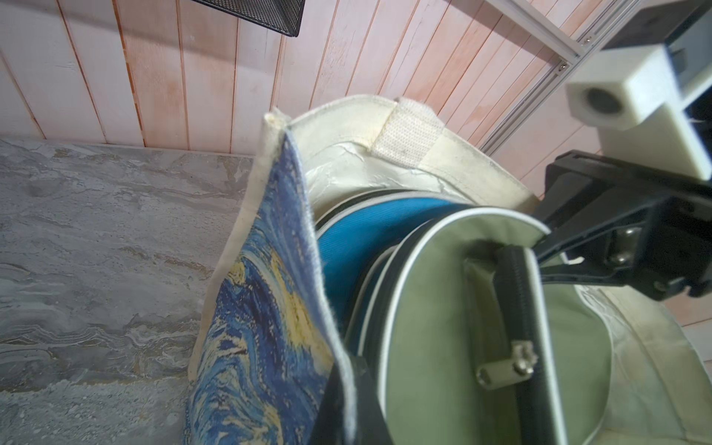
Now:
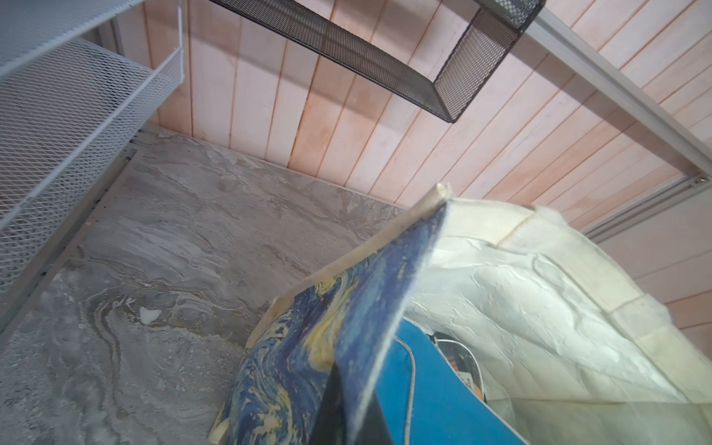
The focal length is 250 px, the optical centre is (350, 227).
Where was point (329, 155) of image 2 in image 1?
[192, 118]
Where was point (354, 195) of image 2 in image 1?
[242, 159]
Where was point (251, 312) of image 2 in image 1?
[115, 334]
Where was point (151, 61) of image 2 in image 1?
out of view
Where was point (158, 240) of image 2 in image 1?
out of view
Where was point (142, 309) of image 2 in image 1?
out of view
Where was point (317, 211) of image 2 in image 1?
[193, 189]
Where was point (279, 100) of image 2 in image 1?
[81, 54]
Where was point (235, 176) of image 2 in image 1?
[56, 173]
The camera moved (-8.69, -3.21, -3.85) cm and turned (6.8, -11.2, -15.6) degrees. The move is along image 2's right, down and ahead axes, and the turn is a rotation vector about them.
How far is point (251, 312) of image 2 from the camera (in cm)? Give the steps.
Match in image 1: (115, 334)
Lens distortion: small
With the camera's turn undone = (115, 334) rotated by (-6.8, 11.2, 15.6) degrees = (166, 296)
Disparity in x = 166 - 251 = -85 px
Pixels from centre = 166 - 350 = -184 px
Depth = (focal length · move right - pixels from centre · move ahead) / disparity = (250 · (-8.69) - (-184) · (-3.85)) / (-85) = (-2172.5 - 708.4) / (-85) = -2880.9 / (-85) = 33.9 cm
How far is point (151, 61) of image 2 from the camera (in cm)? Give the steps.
Match in image 1: out of view, so can't triangulate
Depth ≈ 37.5 cm
